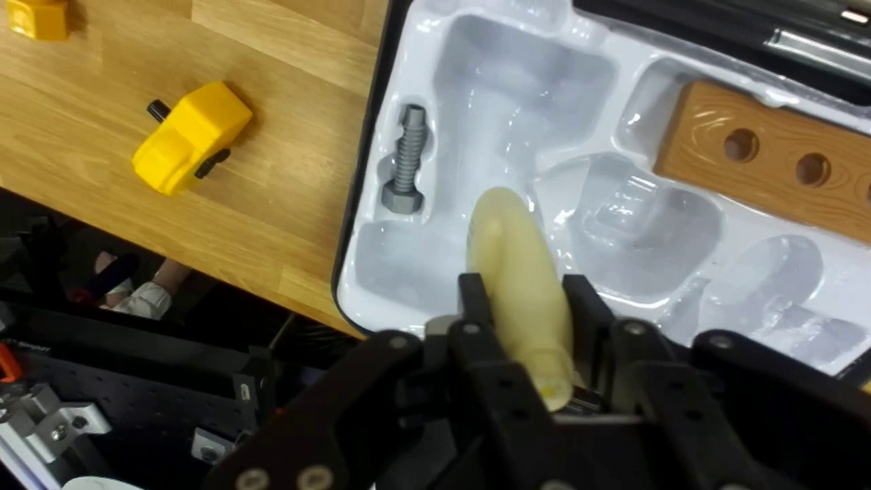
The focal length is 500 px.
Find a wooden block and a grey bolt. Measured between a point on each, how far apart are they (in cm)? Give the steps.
Wooden block: pixel (769, 156), depth ≈ 20.0 cm
Grey bolt: pixel (407, 160), depth ≈ 22.5 cm
Offset in the image plane ≈ 14.7 cm
Depth offset = 22.5 - 20.0 = 2.5 cm
Distance = √(offset in the image plane² + depth offset²) = √(14.7² + 2.5²) = 14.9 cm
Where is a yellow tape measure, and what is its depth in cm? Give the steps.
Location: (194, 139)
Edge pixels: (141, 178), (229, 90)
Span in pixels = √((229 - 141)² + (178 - 90)²) = 124 px
Real span ≈ 6.5 cm
Distance from the camera = focal length × real span / span in pixels = 500 × 6.5 / 124 = 26.2 cm
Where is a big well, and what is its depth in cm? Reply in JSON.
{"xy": [524, 89], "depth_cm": 22.0}
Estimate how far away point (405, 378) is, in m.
0.114
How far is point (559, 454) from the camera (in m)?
0.076
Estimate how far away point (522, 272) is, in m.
0.159
